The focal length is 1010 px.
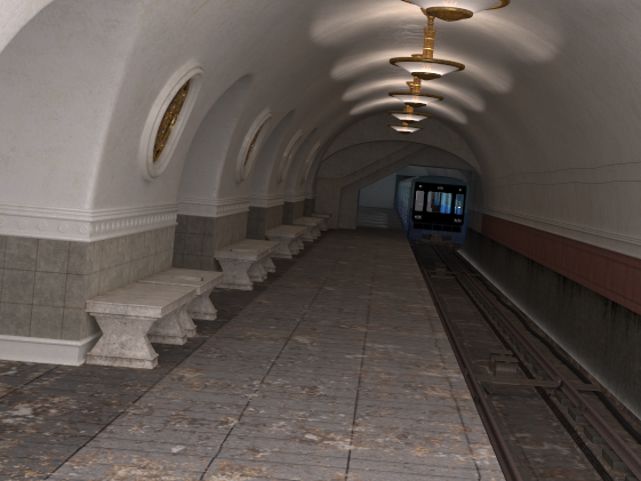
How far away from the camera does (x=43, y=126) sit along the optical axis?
8.12 metres

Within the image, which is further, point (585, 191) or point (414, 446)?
point (585, 191)

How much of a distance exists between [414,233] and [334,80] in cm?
1862

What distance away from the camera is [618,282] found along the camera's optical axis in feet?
44.7

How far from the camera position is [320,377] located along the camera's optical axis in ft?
27.8

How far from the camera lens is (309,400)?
7582 millimetres

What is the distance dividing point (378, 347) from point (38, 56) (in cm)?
439

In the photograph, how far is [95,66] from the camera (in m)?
7.81

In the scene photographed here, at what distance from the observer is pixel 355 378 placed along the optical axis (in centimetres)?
853

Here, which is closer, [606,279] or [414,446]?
[414,446]

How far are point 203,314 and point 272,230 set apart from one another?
9.66m

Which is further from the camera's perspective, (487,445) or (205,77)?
(205,77)

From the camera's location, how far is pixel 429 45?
13.1 meters

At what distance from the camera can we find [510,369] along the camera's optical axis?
15057mm

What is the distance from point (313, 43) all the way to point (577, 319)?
6.61 m

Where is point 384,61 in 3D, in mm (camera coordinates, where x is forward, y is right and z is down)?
(18667, 1187, -3338)

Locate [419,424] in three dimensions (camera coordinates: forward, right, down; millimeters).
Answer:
(7074, 690, 1266)

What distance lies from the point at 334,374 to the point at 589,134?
740 cm

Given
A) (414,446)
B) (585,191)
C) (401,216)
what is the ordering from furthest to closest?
1. (401,216)
2. (585,191)
3. (414,446)

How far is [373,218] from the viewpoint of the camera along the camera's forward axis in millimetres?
46957

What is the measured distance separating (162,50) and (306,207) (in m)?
23.7

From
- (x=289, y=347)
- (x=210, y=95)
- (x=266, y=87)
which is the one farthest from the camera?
(x=266, y=87)

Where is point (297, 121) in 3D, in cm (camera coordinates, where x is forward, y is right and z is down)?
(2025, -46, -238)
